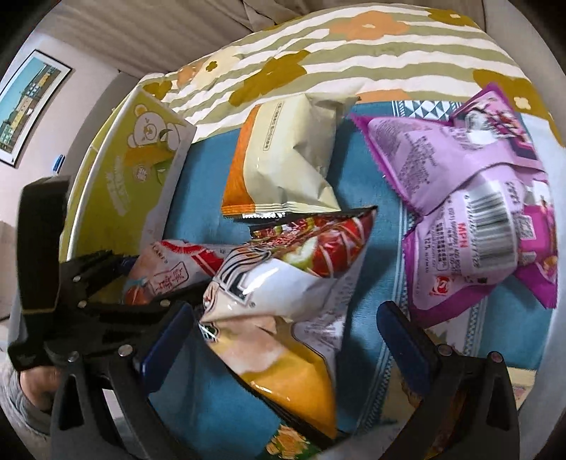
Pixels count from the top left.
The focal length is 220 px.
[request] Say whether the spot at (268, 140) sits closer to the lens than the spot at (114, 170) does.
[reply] yes
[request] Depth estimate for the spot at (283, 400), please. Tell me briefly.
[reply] About 6.7 cm from the camera.
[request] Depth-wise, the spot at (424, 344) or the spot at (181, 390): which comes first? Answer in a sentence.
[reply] It's the spot at (424, 344).
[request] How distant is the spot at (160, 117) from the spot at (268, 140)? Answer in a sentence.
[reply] The distance is about 19.0 cm.
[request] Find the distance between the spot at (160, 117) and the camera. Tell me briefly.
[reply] Approximately 20.9 cm.
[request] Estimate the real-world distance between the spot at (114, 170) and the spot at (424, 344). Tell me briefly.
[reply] Around 27.9 cm, point to point.
